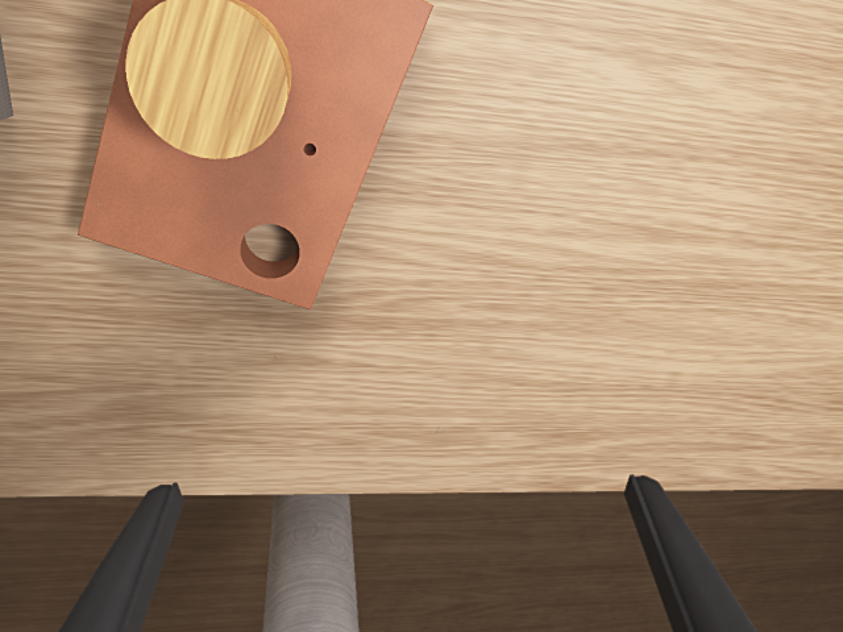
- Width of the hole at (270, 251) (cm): 2.4 centimetres
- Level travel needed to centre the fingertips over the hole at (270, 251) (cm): 3.9 centimetres
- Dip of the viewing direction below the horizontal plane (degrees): 62 deg
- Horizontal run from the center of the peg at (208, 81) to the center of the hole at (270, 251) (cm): 7.0 centimetres
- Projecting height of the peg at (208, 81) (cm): 3.7 centimetres
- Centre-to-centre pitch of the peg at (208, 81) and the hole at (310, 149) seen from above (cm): 4.0 centimetres
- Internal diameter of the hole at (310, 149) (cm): 0.5 centimetres
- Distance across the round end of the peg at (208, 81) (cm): 4.7 centimetres
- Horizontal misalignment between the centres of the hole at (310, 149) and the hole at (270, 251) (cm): 4.5 centimetres
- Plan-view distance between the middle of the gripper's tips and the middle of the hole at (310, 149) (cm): 5.2 centimetres
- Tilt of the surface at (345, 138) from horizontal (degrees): 0 deg
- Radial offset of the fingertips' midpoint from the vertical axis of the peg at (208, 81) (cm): 9.0 centimetres
